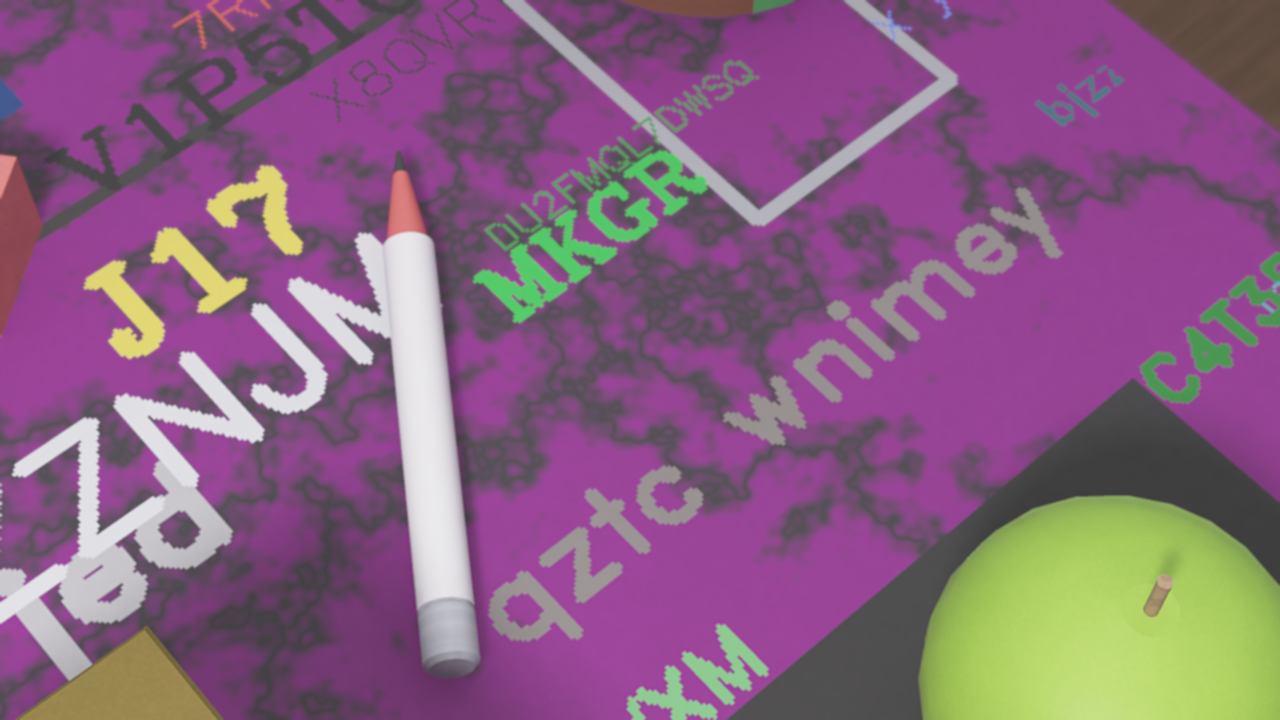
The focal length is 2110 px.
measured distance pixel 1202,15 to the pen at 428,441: 48 in
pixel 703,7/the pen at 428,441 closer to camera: the pen at 428,441
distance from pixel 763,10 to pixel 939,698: 7 in
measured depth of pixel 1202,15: 59 in
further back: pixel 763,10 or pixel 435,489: pixel 763,10
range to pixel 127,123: 18 in
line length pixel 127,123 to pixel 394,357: 4 in
